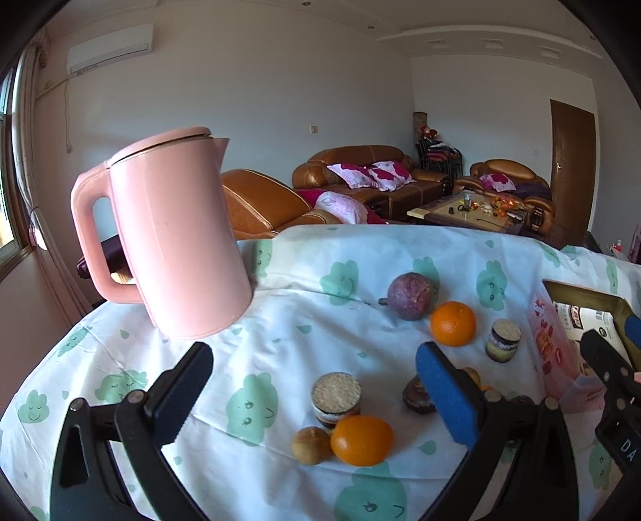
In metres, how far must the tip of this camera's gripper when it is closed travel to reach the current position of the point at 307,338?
0.101

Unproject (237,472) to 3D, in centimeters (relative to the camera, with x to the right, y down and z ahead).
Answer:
(-5.1, 13.4, 12.0)

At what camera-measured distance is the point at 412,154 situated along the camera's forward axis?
376.4cm

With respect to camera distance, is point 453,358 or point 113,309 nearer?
point 453,358

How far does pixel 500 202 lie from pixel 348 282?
7.002 feet

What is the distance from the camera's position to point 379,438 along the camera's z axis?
0.391 feet

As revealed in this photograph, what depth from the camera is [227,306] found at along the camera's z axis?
0.861ft

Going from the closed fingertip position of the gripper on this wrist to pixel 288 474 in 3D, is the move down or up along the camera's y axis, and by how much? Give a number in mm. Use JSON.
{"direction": "down", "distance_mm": 96}

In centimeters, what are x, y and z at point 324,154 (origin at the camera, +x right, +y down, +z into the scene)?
(12.5, -133.7, 252.2)

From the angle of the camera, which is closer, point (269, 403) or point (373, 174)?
point (269, 403)

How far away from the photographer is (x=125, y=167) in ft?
0.510

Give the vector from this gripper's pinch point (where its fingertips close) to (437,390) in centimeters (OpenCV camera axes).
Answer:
(5.0, 1.2, -4.9)

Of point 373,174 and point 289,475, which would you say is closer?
point 289,475

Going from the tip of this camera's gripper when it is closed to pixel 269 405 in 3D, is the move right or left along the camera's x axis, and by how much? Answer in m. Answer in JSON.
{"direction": "left", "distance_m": 0.034}

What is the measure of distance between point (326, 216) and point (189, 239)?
94.5 cm

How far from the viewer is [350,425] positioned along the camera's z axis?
12.8 cm

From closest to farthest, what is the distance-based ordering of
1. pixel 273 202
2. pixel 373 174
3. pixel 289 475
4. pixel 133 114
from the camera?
pixel 289 475 < pixel 273 202 < pixel 133 114 < pixel 373 174

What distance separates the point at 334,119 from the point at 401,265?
301.8cm

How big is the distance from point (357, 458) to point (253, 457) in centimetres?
7.2

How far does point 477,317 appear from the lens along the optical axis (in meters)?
0.226

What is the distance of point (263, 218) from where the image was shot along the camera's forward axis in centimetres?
102.9

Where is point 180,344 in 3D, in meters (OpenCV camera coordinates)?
(-0.149, 0.079, 0.239)

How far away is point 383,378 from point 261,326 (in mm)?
135

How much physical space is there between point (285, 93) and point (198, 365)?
9.286 ft

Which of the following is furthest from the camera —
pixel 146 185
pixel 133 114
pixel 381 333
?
pixel 133 114

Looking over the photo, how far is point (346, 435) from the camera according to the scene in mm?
122

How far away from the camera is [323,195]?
1.357 m
